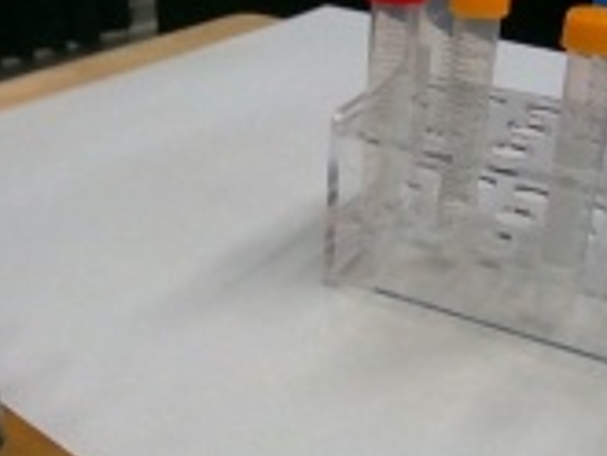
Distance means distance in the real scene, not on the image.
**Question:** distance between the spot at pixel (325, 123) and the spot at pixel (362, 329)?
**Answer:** 213 mm.

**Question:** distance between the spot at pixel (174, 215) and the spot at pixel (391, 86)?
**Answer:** 138 mm.

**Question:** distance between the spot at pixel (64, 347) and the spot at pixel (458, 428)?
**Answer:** 142 mm.

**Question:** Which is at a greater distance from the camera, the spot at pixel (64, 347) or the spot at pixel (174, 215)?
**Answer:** The spot at pixel (174, 215).

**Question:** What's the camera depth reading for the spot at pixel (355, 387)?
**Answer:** 274 mm.

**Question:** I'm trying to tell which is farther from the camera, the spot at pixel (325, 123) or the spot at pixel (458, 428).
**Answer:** The spot at pixel (325, 123).

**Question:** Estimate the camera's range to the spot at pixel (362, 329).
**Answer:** 304 mm.

